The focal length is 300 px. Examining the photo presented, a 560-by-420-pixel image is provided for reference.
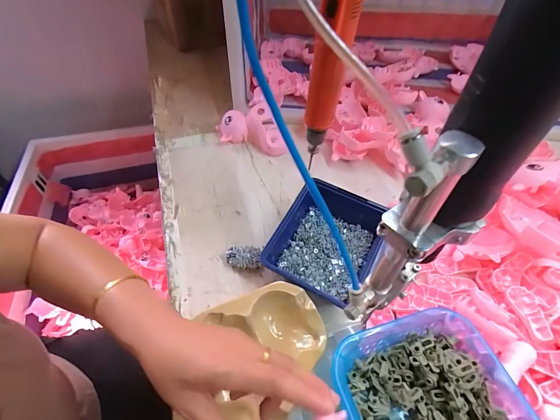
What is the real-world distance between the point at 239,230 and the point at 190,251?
3.41 inches

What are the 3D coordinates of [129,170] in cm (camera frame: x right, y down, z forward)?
(-60.3, -15.9, 118.5)

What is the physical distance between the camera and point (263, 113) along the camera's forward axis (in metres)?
0.625

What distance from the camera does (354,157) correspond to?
23.17 inches

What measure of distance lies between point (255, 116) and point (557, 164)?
531 mm

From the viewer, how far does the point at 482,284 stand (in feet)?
1.427

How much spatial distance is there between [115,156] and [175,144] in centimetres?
63.0

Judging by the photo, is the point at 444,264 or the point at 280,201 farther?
the point at 280,201

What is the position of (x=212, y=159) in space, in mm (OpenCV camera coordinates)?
(-142, -105, 619)

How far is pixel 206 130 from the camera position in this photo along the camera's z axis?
673 millimetres

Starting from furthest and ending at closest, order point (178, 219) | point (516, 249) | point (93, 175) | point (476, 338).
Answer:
point (93, 175), point (178, 219), point (516, 249), point (476, 338)

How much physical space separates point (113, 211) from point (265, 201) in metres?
0.813

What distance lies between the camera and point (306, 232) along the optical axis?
471mm

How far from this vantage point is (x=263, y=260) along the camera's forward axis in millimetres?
407

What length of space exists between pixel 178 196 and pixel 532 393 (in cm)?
56.9

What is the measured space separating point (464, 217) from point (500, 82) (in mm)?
64

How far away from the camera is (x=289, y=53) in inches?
31.73

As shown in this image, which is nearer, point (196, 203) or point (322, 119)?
point (322, 119)

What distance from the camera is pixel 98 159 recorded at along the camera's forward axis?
3.658ft

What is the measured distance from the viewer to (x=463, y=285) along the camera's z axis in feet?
1.421

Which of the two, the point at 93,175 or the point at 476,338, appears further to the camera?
the point at 93,175

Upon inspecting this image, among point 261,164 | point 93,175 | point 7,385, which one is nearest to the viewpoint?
point 7,385

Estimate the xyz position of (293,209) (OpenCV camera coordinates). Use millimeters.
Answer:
(20, -1, 438)
